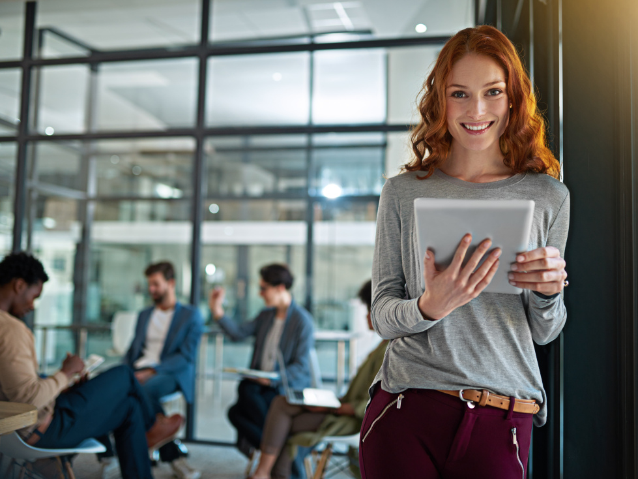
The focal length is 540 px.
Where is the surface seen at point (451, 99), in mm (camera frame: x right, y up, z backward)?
(281, 296, -1147)

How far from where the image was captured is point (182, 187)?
5.81m

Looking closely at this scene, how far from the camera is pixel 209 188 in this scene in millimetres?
5817

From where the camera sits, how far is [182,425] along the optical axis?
3943 millimetres

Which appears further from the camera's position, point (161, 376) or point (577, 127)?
point (161, 376)

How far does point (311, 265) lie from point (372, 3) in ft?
8.66

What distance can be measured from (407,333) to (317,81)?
444 centimetres

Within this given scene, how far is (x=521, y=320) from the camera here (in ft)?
3.62

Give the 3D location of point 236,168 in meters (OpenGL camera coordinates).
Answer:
(-0.89, 0.77, -5.81)

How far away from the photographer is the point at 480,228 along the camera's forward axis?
0.93m

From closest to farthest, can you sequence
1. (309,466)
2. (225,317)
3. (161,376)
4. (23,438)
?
(23,438), (309,466), (161,376), (225,317)

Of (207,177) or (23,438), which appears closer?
(23,438)

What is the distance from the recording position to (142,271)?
5.72 meters

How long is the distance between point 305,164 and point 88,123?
7.35ft

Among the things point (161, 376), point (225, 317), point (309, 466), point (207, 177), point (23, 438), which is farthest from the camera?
point (207, 177)

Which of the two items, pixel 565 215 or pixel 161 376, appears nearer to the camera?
pixel 565 215

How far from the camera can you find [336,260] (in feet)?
19.0

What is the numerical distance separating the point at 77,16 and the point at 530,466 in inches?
208

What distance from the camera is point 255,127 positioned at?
177 inches

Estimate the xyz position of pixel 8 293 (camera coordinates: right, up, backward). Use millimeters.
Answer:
(-1504, -260, -2598)

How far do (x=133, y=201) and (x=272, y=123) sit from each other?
1.81 m

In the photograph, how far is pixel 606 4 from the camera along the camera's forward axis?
1.36 meters

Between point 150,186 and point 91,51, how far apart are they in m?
1.43
